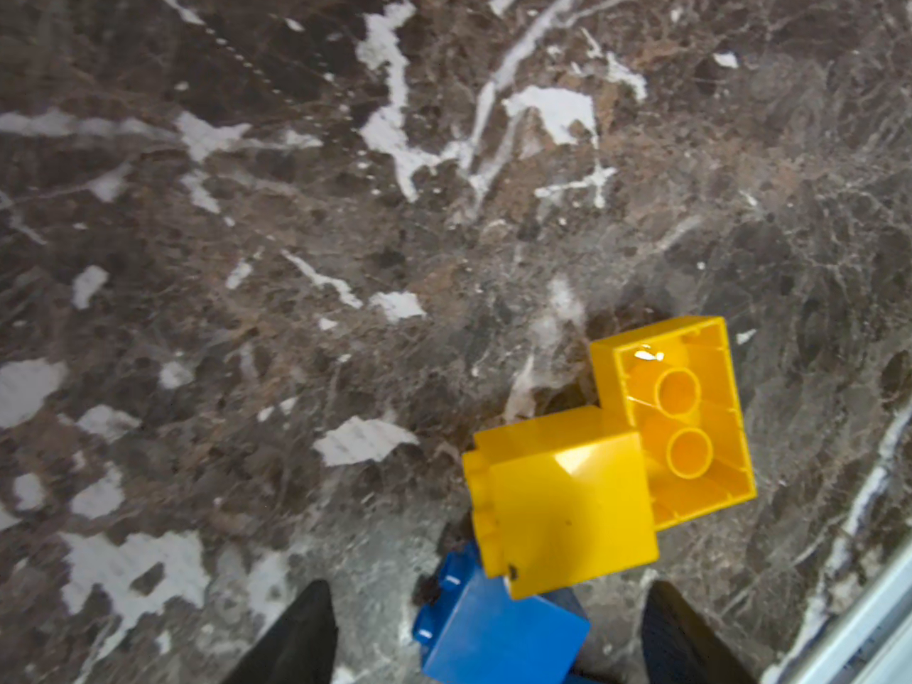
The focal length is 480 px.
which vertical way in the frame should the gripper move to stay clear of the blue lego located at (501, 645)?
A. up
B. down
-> A
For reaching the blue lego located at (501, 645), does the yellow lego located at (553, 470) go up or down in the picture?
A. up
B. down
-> B
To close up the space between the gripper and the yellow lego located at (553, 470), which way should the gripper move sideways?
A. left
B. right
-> B
